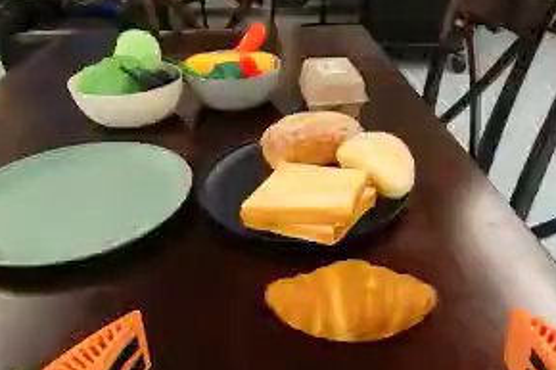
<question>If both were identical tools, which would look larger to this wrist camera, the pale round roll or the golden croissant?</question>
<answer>The golden croissant</answer>
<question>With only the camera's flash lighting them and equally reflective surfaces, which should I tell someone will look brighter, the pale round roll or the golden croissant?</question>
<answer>The golden croissant</answer>
